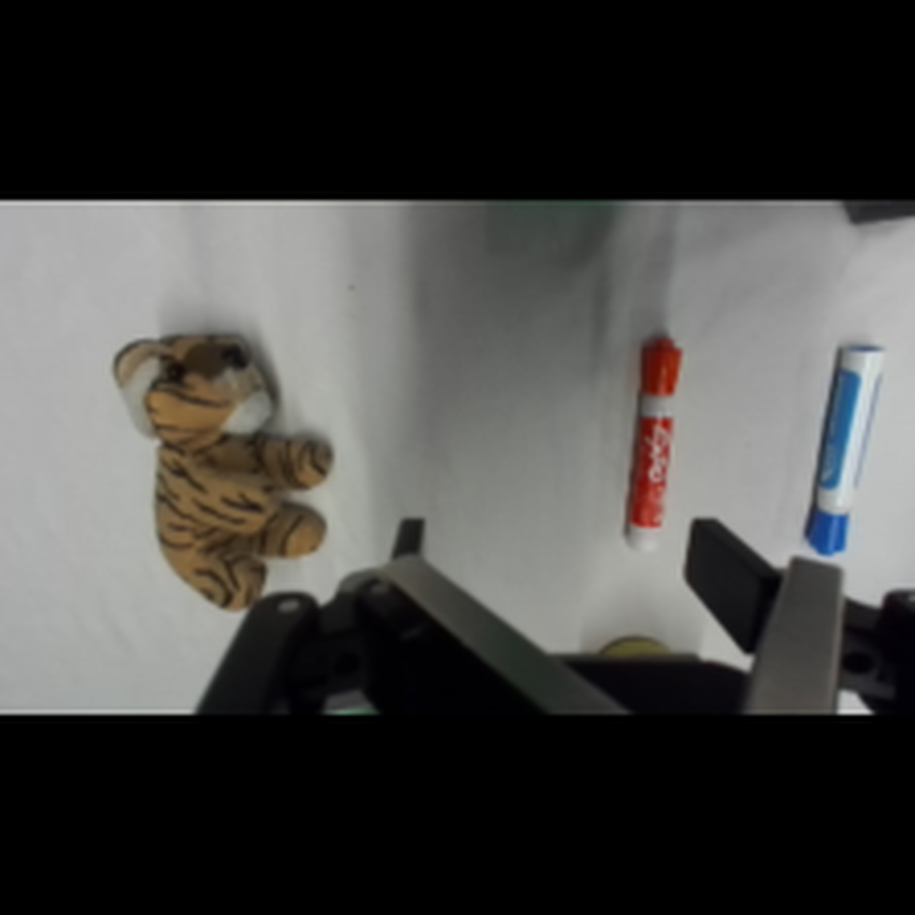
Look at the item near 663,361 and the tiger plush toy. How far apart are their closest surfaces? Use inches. 7.1 inches.
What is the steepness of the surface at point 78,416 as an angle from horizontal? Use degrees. 0 degrees.
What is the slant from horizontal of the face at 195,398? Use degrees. 14 degrees.
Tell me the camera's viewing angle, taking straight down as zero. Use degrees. 18 degrees.
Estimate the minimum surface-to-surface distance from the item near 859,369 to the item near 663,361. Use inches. 3.6 inches.
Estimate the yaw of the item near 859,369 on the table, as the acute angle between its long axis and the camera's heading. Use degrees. 0 degrees.
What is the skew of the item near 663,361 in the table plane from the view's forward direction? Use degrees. 0 degrees.
